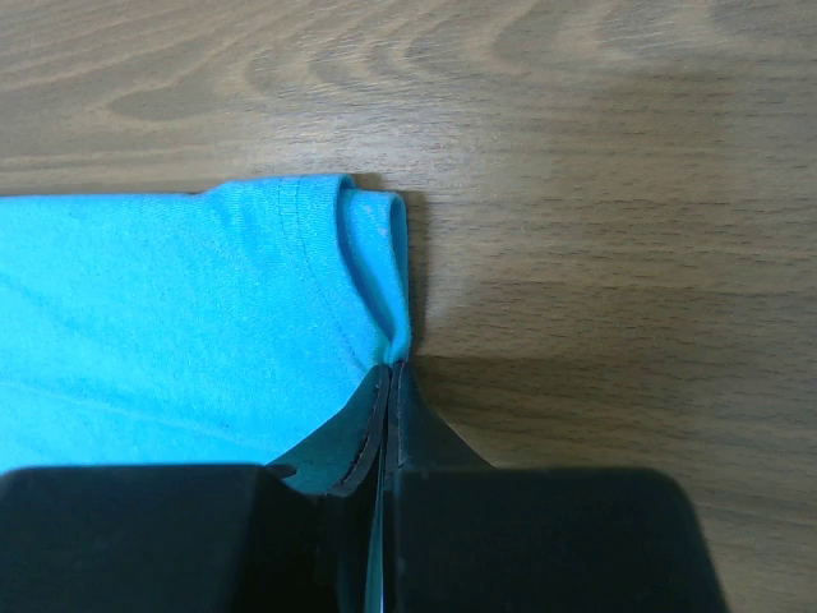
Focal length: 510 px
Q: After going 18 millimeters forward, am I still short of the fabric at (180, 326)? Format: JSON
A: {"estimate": true}
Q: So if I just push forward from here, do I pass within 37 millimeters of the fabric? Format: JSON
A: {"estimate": false}
